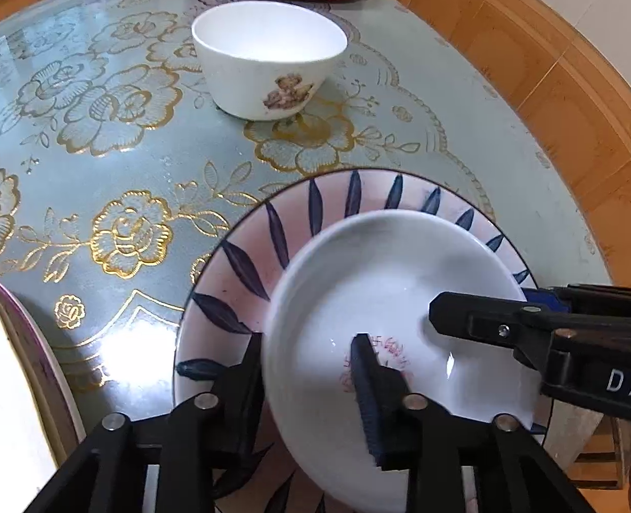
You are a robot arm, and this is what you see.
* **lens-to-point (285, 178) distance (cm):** 20.1
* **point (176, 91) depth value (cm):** 21.4
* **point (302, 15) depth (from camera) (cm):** 19.8
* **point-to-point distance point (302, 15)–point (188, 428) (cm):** 27.3
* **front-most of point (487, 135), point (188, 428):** point (188, 428)
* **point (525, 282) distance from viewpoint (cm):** 14.3
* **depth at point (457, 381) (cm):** 13.3
